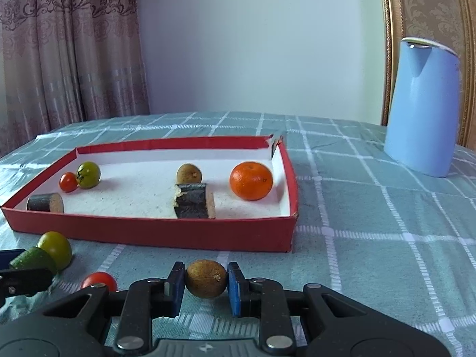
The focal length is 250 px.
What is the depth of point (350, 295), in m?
0.15
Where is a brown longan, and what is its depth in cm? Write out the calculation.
Position in the image: (206, 278)
Endpoints: (205, 298), (207, 259)
Apparent size = √((207 - 205)² + (298 - 259)²) = 39 px
Actual size ≈ 2.2 cm
Depth = focal length · actual size / apparent size = 250 · 2.2 / 39 = 14.1 cm
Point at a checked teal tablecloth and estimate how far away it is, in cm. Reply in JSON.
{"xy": [378, 253], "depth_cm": 18.2}
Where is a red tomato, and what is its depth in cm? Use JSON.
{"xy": [68, 182], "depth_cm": 30.6}
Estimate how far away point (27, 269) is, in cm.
13.7
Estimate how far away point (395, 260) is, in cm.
17.1
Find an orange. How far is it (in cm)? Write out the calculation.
Position in the image: (251, 181)
Endpoints: (229, 181), (273, 181)
Apparent size = 273 - 229 = 44 px
Actual size ≈ 4.6 cm
Depth = focal length · actual size / apparent size = 250 · 4.6 / 44 = 26.1 cm
